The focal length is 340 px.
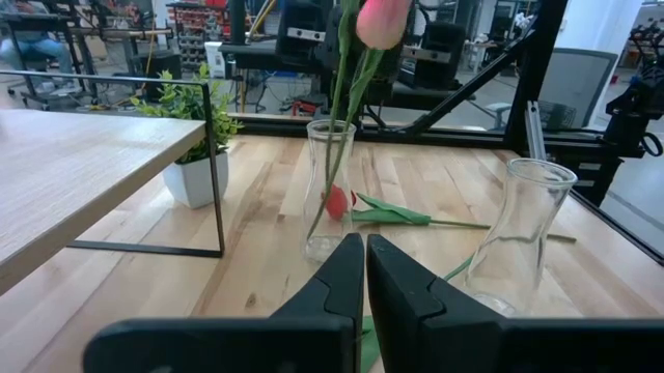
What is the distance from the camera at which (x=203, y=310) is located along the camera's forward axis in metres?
0.29

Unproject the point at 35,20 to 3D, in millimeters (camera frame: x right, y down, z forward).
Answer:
(-2912, -1654, 3242)

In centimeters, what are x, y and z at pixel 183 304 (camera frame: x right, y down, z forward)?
(-13.6, 10.2, 29.8)

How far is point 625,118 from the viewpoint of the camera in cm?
70.0

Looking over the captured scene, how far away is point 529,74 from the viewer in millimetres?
655

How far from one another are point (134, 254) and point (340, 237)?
0.22 metres

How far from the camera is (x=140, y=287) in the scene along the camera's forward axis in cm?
31.2

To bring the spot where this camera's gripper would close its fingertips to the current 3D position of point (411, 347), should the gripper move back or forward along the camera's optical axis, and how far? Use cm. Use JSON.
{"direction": "back", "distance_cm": 4.6}

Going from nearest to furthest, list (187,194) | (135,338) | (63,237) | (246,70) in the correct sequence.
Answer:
(135,338)
(63,237)
(187,194)
(246,70)

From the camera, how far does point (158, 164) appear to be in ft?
0.73

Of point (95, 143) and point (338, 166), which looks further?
point (338, 166)

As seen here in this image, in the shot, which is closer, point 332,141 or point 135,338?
point 135,338

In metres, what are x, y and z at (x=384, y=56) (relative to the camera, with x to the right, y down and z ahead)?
(0.045, -0.123, 0.308)

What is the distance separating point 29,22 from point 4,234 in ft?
14.75

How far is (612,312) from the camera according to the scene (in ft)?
1.04

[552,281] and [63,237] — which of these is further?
[552,281]

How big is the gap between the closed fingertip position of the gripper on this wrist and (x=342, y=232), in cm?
24.2

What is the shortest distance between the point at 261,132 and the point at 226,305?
19.48 inches

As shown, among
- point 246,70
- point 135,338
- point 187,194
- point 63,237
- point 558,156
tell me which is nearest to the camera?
point 135,338

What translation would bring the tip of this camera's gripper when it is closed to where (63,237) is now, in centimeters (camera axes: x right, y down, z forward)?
(-13.1, 0.2, 3.9)

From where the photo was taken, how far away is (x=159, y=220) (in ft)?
1.36

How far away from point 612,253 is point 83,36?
445.3cm

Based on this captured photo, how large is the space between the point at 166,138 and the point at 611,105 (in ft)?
2.88

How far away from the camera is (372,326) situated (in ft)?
0.92

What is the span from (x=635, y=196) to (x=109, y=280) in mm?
3199

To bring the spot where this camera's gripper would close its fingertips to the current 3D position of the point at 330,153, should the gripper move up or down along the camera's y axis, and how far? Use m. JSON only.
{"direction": "up", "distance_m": 0.052}

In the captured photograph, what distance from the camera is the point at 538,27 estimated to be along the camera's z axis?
0.62 metres
